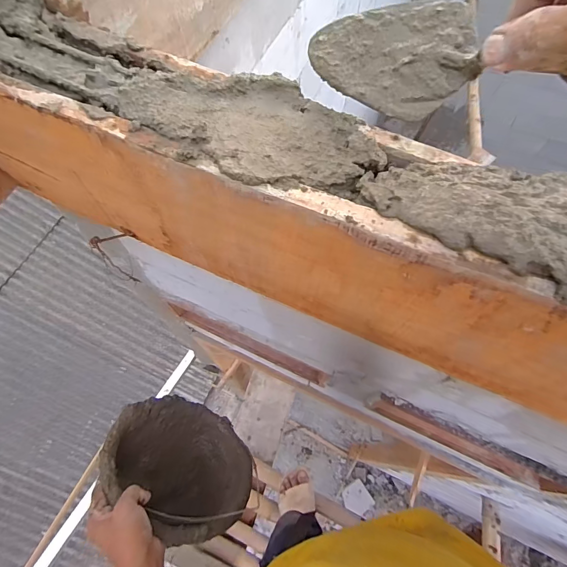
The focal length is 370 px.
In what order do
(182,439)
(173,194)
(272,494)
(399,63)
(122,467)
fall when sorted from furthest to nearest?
(272,494), (182,439), (122,467), (173,194), (399,63)

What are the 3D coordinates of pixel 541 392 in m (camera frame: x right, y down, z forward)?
(0.245, 0.103, 0.356)

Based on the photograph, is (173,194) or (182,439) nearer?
(173,194)

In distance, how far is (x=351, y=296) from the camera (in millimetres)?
350

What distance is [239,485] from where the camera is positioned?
2.134ft

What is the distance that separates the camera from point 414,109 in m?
0.29

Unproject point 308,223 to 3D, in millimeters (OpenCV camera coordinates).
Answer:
(18, -44, 279)

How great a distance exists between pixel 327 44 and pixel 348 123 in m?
0.07

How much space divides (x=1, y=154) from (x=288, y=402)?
1.28m

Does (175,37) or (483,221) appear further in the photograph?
(175,37)

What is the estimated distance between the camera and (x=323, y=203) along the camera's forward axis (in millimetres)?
266

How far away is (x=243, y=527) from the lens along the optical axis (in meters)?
1.36

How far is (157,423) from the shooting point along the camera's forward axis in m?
0.69

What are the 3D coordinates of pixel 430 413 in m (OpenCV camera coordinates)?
(0.272, 0.239, 0.692)

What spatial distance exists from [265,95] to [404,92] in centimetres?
11.5

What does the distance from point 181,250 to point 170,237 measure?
0.087ft

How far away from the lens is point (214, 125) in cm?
30.3

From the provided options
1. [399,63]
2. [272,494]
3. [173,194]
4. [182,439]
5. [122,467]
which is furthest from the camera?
[272,494]

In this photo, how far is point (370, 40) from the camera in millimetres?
306

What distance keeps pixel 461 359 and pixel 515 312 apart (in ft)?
0.37

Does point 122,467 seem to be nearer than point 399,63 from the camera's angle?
No

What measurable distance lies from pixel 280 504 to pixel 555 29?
1408mm

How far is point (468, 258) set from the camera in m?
0.25
